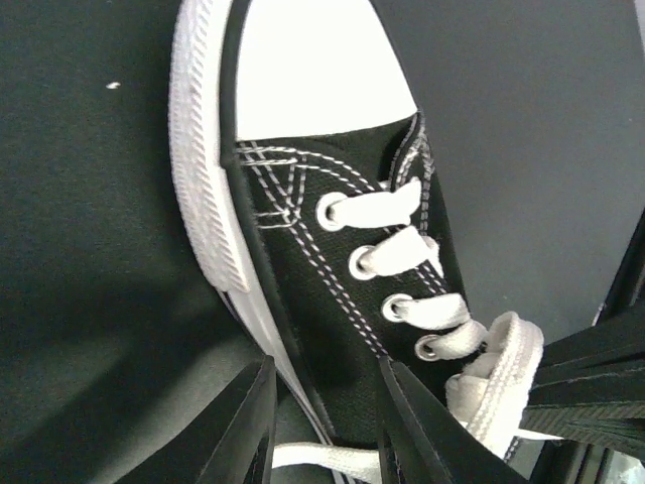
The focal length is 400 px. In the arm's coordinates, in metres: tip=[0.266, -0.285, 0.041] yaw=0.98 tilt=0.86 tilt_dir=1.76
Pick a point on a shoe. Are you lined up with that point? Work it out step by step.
Shoe: at (307, 187)
Where the gripper would land if it went straight down: (306, 376)
Offset right in the picture: about -0.009 m
Offset up in the picture: about 0.046 m
Picture right, in the arm's axes = (cos(yaw), sin(yaw)) = (cos(0.98), sin(0.98)) = (0.557, 0.830)
Picture up, in the arm's axes = (-sin(yaw), cos(yaw)) = (-0.830, 0.557)
Move = offset right * picture right + offset up * picture up = -0.009 * (0.557, 0.830) + 0.046 * (-0.830, 0.557) = (-0.043, 0.018) m
Target = tip + move = (0.266, -0.285) + (-0.043, 0.018) = (0.223, -0.267) m
Distance to move = sqrt((-0.043)^2 + 0.018^2) = 0.047 m
Lined up (within 0.02 m)? 0.047 >= 0.02, so no
